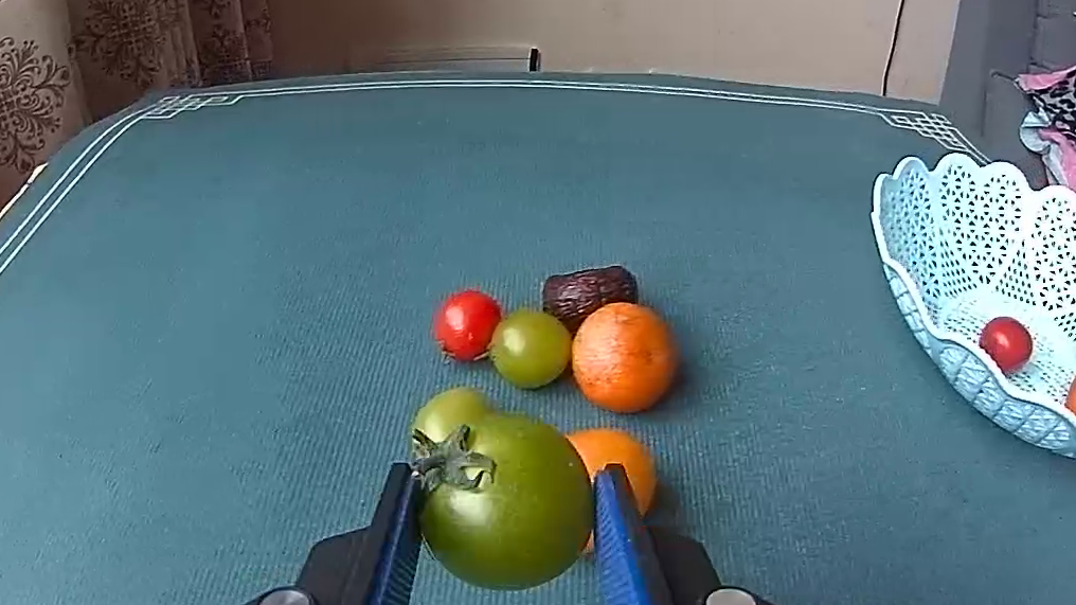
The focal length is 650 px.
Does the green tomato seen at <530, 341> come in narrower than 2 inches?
Yes
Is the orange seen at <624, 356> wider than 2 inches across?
No
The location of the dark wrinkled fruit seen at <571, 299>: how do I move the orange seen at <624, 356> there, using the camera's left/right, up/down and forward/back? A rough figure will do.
Left by 1 inch, then up by 1 inch, then forward by 1 inch
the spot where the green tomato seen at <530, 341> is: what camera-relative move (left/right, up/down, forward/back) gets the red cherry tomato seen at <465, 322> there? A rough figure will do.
Right by 1 inch, then down by 0 inches, then back by 0 inches
